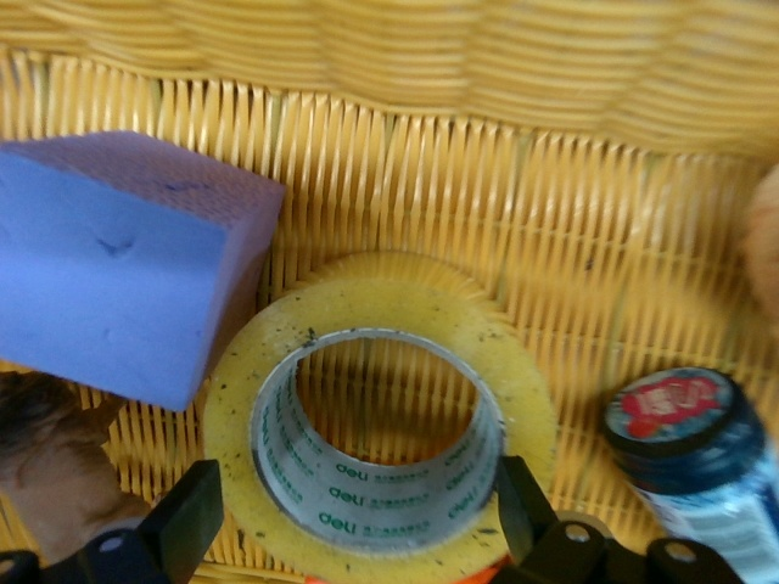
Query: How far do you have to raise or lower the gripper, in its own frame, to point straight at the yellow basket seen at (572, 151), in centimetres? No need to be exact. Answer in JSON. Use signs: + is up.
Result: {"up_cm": 11}
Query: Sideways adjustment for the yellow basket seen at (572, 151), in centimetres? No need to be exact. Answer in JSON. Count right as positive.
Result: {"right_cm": 7}
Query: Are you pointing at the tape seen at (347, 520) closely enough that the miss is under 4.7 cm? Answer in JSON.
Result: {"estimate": true}
